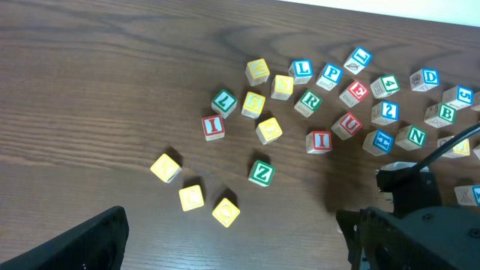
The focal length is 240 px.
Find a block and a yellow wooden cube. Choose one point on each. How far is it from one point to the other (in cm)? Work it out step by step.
Block: at (358, 59), depth ≈ 42.7 cm
Yellow wooden cube: at (226, 213), depth ≈ 34.3 cm
Offset in the image plane ≈ 33.3 cm
Depth offset = 42.7 − 34.3 = 8.4 cm
Total distance = √(offset in the image plane² + depth offset²) = √(33.3² + 8.4²) = 34.3 cm
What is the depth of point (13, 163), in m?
0.36
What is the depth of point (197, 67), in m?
0.42
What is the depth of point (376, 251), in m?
0.08
